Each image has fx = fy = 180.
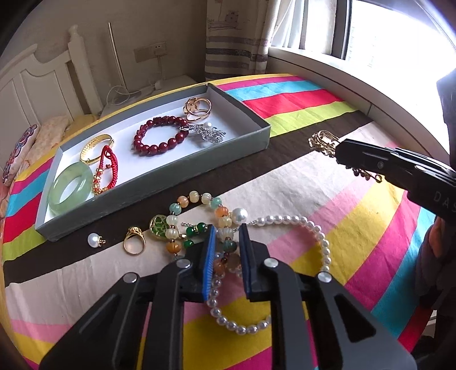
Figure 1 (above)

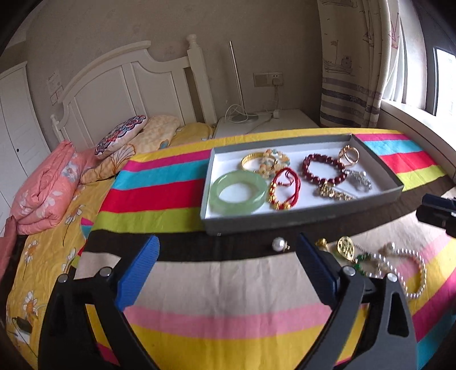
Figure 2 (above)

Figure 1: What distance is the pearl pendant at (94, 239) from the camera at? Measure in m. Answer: Its depth is about 0.119 m.
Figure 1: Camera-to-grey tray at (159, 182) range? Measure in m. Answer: It's about 0.150 m away.
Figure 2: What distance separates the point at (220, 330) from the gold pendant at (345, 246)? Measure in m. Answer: roughly 0.150 m
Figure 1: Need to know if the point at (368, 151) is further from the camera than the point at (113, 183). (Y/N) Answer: N
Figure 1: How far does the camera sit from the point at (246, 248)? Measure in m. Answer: It's about 0.089 m away.
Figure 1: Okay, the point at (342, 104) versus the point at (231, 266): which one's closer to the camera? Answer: That's the point at (231, 266).
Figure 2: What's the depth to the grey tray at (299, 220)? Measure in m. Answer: About 0.183 m from the camera.
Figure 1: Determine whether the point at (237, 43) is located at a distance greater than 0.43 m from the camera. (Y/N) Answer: Y
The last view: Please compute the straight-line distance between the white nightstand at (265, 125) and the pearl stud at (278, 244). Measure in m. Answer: I'd say 0.732 m.
